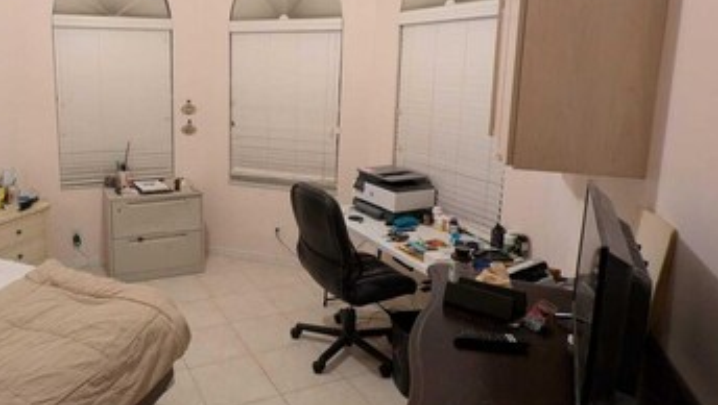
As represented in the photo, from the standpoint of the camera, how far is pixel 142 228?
11.8 feet

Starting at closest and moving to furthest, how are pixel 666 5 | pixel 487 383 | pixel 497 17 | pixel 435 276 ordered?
1. pixel 487 383
2. pixel 666 5
3. pixel 435 276
4. pixel 497 17

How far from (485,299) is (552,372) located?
0.95ft

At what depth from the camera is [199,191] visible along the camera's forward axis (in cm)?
390

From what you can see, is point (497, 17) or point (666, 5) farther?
point (497, 17)

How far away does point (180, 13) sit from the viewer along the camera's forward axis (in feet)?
11.8

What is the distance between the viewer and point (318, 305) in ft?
12.0

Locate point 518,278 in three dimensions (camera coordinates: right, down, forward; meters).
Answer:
(0.60, 0.29, 2.28)

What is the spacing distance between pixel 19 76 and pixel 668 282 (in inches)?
153

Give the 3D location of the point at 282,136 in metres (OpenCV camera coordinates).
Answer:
(-0.65, -0.55, 3.97)

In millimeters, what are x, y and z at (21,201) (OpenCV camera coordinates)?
(-2380, 11, 3053)

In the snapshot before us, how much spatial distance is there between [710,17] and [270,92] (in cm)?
295

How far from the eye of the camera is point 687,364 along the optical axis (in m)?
1.54

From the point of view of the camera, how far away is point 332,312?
360 centimetres

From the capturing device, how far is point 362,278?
2.78m

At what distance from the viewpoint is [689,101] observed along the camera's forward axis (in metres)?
1.56

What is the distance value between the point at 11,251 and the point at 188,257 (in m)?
1.33

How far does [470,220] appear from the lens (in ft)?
10.6

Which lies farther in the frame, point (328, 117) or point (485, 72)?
point (328, 117)

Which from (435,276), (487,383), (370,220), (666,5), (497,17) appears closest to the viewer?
(487,383)

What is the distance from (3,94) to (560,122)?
3.55 metres

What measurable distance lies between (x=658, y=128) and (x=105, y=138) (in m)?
3.52

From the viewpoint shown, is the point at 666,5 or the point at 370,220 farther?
the point at 370,220
